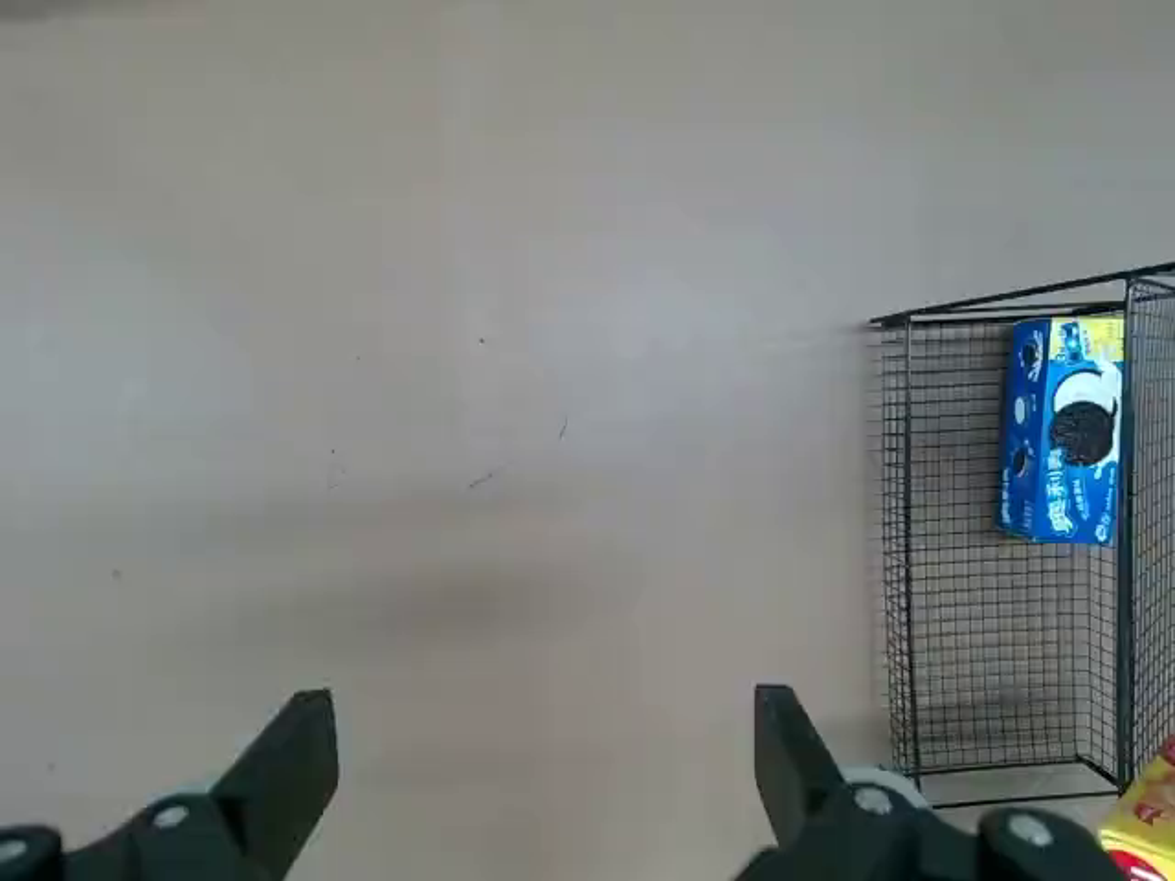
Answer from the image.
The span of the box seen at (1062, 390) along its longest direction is seventeen centimetres.
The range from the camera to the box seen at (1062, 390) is fifty-four centimetres.
